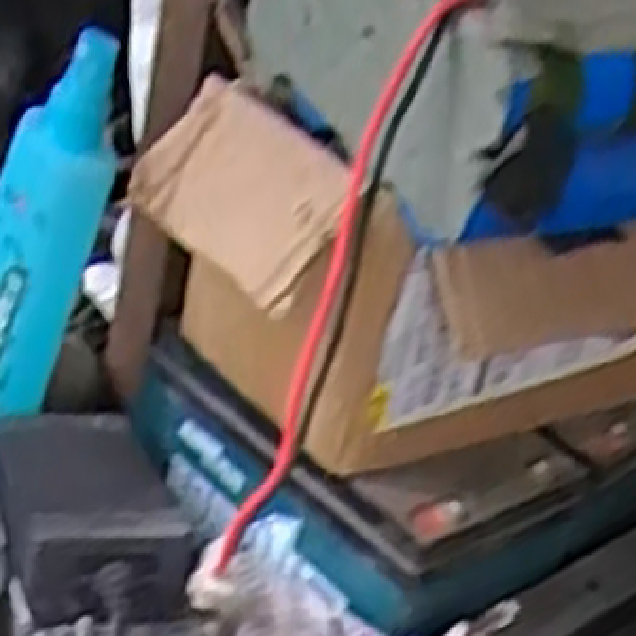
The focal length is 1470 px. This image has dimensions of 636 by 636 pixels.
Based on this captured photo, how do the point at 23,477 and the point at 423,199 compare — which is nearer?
the point at 423,199

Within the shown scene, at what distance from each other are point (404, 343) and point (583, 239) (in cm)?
6.8

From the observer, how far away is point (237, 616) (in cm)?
50.9

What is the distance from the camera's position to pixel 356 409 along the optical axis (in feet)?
1.642

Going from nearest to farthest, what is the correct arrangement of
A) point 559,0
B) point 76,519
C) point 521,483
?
point 559,0 < point 76,519 < point 521,483

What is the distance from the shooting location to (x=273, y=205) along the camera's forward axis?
0.473 m

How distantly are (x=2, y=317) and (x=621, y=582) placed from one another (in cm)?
26.1

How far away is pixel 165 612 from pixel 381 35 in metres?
0.199

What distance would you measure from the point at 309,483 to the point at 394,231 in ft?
0.351

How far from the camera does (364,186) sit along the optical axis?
1.434 ft

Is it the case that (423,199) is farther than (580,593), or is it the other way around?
(580,593)

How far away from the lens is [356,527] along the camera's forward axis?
515mm

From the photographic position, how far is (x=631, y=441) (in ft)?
1.978

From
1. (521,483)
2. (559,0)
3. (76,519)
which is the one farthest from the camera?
(521,483)

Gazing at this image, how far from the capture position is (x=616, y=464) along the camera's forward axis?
1.936 ft

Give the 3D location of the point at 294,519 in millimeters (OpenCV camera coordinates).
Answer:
(-9, 73, 535)

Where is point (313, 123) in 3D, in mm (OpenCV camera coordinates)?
(-2, -64, 489)

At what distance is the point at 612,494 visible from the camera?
1.984ft

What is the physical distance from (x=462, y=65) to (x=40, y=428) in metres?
0.234

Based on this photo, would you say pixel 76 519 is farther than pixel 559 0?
Yes

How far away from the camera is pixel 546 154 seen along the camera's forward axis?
42.4 cm

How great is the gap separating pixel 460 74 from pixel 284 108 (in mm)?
102

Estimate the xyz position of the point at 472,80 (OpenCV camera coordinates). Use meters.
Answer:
(0.042, -0.066, 0.417)
